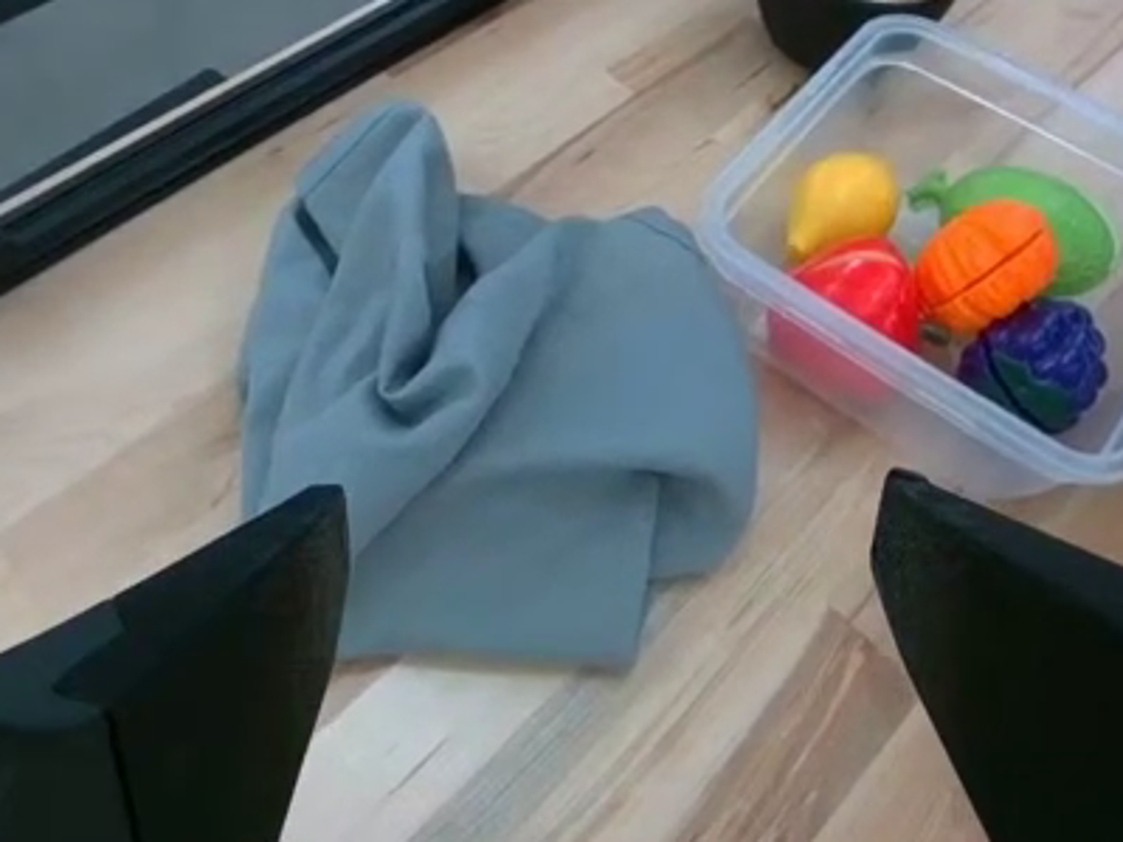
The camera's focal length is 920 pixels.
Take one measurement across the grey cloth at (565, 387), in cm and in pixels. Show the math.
Actual size ~ 18.5 cm
Edge pixels: (240, 376), (754, 394)
Size in pixels = sqrt((754 - 240)**2 + (394 - 376)**2) = 514 px
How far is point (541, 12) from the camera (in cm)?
48.6
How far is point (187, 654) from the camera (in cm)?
6.8
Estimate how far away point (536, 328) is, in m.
0.331
